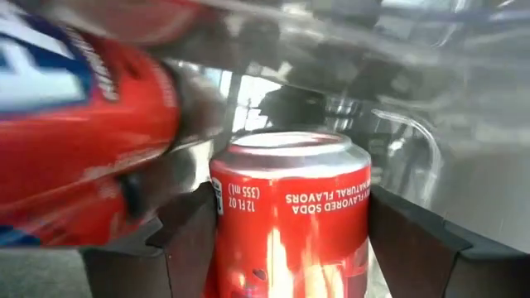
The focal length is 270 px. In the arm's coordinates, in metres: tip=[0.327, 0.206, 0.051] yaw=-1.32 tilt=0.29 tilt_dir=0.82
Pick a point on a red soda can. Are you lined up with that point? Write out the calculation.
Red soda can: at (289, 206)
Going straight down, the gripper lands at: (292, 198)
Offset right in the image ≈ 0.001 m
Offset up in the image ≈ 0.007 m, after correcting for the viewing angle (in raw pixels, the point is below the landing spot)
Image right, in the arm's axes = (cos(yaw), sin(yaw)) = (cos(-1.32), sin(-1.32)) = (0.248, -0.969)
Image up, in the arm's axes = (-sin(yaw), cos(yaw)) = (0.969, 0.248)
Move = offset right * image right + offset up * image up = 0.001 * (0.248, -0.969) + 0.007 * (0.969, 0.248) = (0.007, 0.001) m
New position = tip + move = (0.327, 0.206) + (0.007, 0.001) = (0.334, 0.207) m
Length of the move = sqrt(0.007^2 + 0.001^2) = 0.007 m
Lined up (within 0.02 m)? 0.007 < 0.02, so yes
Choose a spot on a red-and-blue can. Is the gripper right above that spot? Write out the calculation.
Red-and-blue can: at (74, 124)
Going straight down, the gripper lands at: (292, 198)
Offset right in the image ≈ -0.064 m
Offset up in the image ≈ 0.030 m
Image right, in the arm's axes = (cos(yaw), sin(yaw)) = (cos(-1.32), sin(-1.32)) = (0.248, -0.969)
Image up, in the arm's axes = (-sin(yaw), cos(yaw)) = (0.969, 0.248)
Move = offset right * image right + offset up * image up = -0.064 * (0.248, -0.969) + 0.030 * (0.969, 0.248) = (0.013, 0.069) m
New position = tip + move = (0.327, 0.206) + (0.013, 0.069) = (0.340, 0.275) m
Length of the move = sqrt(0.013^2 + 0.069^2) = 0.070 m
Lined up (within 0.02 m)? 0.070 >= 0.02, so no
